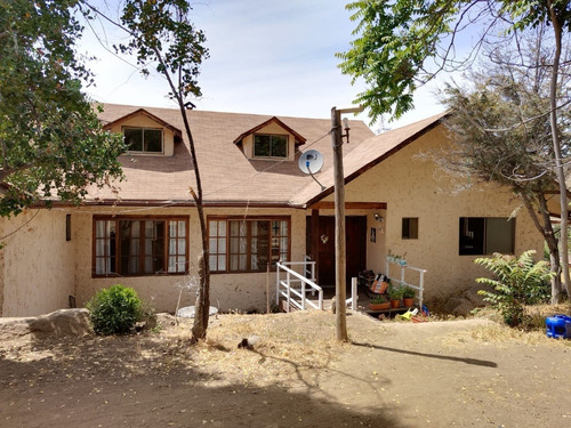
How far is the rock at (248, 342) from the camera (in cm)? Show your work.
Edges: (238, 343), (258, 343)
True size ≈ 33.4 cm
Size in the image = 258 - 238 = 20 px
Focal length ≈ 430 px
Depth = focal length · true size / size in the image = 430 · 33.4 / 20 = 718.1 cm
